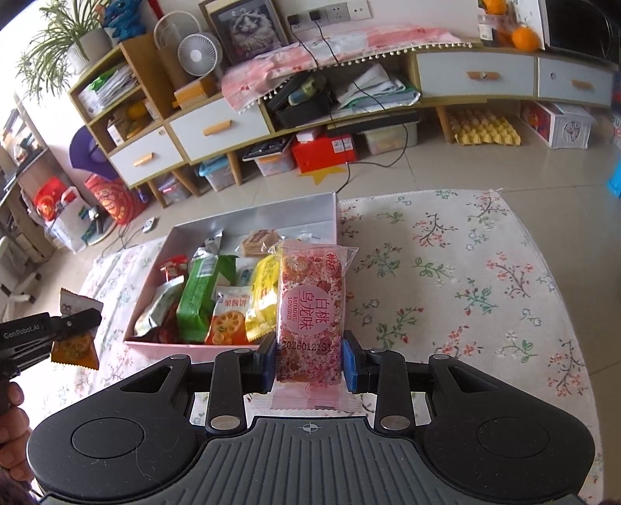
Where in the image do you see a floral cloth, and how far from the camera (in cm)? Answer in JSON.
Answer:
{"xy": [446, 280], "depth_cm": 26.8}

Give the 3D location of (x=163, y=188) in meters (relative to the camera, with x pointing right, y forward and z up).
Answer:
(-0.694, 1.199, 0.370)

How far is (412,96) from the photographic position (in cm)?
77.2

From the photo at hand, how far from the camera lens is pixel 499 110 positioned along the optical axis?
3.146 feet

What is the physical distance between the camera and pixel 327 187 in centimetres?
96.6

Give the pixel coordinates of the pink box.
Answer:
(332, 216)

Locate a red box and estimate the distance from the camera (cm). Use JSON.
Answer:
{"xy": [324, 152], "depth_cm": 99.3}

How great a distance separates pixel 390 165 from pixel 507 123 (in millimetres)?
587

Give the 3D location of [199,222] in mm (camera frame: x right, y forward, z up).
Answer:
(-159, 389, 64)

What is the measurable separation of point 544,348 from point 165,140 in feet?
4.081

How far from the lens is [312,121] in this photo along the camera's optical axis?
89.9 centimetres

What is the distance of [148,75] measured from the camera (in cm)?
78.0

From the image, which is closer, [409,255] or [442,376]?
[442,376]

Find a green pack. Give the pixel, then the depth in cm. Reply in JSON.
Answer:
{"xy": [200, 295], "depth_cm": 28.6}

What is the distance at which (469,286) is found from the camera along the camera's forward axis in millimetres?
255

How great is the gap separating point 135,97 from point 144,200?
516 millimetres

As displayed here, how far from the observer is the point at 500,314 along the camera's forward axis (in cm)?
22.5

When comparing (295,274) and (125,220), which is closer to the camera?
(295,274)

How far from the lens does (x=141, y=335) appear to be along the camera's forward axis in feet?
0.904

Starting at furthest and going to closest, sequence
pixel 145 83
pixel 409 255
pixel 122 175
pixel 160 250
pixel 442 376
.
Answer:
pixel 122 175, pixel 145 83, pixel 160 250, pixel 409 255, pixel 442 376

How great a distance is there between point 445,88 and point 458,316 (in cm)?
86.9
